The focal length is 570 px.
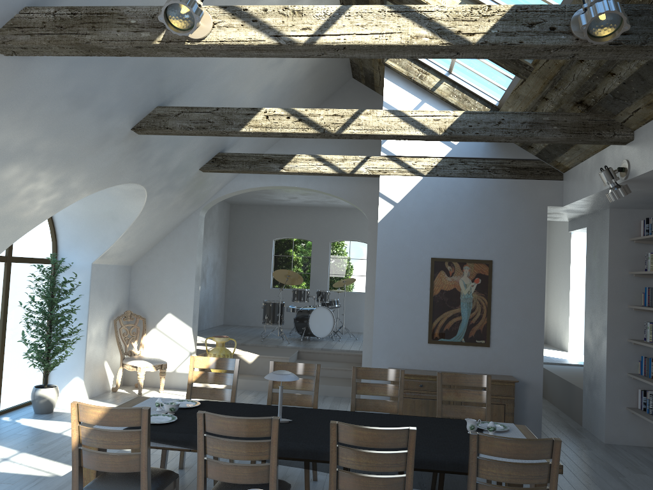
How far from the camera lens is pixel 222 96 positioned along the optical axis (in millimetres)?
6119

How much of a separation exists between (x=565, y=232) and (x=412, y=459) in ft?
32.8

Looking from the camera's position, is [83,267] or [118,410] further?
[83,267]

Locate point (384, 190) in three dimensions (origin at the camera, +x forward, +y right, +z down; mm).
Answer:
(7067, 729, -681)

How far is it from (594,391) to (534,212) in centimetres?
234

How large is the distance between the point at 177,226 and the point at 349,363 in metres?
3.72

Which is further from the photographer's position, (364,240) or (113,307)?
(364,240)

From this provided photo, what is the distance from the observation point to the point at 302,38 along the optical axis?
10.6ft

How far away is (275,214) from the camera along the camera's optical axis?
13760mm

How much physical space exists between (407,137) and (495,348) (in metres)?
3.05

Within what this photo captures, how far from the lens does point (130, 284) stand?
8.67m

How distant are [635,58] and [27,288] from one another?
6.85 meters

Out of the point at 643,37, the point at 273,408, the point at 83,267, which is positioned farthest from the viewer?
the point at 83,267

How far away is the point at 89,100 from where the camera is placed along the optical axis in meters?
4.59

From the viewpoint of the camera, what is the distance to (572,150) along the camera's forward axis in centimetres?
607

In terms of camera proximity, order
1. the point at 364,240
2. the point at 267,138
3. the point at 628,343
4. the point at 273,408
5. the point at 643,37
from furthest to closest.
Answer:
the point at 364,240
the point at 267,138
the point at 628,343
the point at 273,408
the point at 643,37

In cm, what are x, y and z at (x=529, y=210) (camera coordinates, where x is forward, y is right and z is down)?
(687, 247, -41)

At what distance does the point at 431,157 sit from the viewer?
7081mm

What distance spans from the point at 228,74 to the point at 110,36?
255cm

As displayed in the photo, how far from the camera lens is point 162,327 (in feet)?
28.1

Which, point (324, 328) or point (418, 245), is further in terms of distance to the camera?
point (324, 328)

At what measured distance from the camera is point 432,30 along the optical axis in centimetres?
314

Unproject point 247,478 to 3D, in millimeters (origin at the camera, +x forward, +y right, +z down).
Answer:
(3129, -436, 1290)
